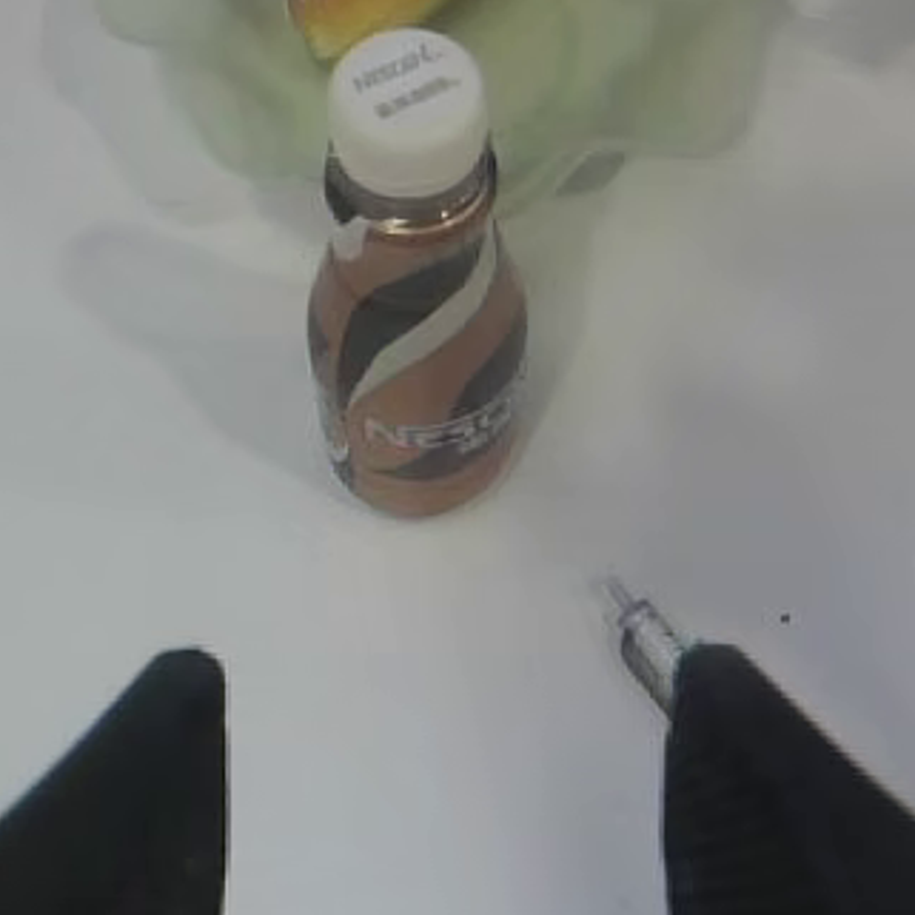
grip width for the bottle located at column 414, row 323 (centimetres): 4.6
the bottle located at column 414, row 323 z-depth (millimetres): 318
